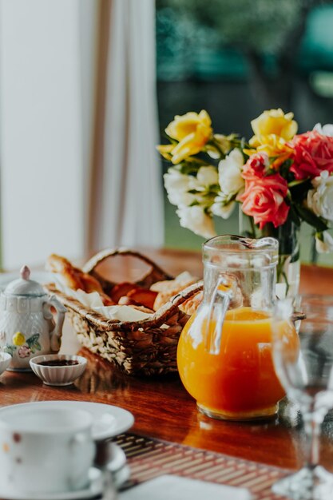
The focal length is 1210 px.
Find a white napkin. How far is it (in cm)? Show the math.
Location: (184, 490)
Edge pixels: (120, 494), (249, 492)
Apparent span = sqrt((249 - 120)^2 + (494 - 492)^2) = 129 px
Actual span: about 13.7 cm
Depth = focal length * actual span / apparent span = 1210 * 13.7 / 129 = 128.5 cm
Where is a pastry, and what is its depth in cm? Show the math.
Location: (76, 277)
Edge pixels: (48, 258), (114, 303)
Apparent span = sqrt((114 - 48)^2 + (303 - 258)^2) = 80 px
Actual span: about 12.5 cm
Depth = focal length * actual span / apparent span = 1210 * 12.5 / 80 = 189.1 cm
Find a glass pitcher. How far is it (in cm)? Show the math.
Location: (233, 331)
Edge pixels: (227, 418), (239, 237)
Apparent span = sqrt((239 - 227)^2 + (418 - 237)^2) = 181 px
Actual span: about 22.1 cm
Depth = focal length * actual span / apparent span = 1210 * 22.1 / 181 = 147.7 cm
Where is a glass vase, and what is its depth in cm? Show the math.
Location: (284, 251)
Edge pixels: (239, 208), (298, 292)
Apparent span = sqrt((298 - 239)^2 + (292 - 208)^2) = 103 px
Actual span: about 15.6 cm
Depth = focal length * actual span / apparent span = 1210 * 15.6 / 103 = 183.3 cm
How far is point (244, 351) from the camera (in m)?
1.463
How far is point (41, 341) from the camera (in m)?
1.693
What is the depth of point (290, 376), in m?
1.304
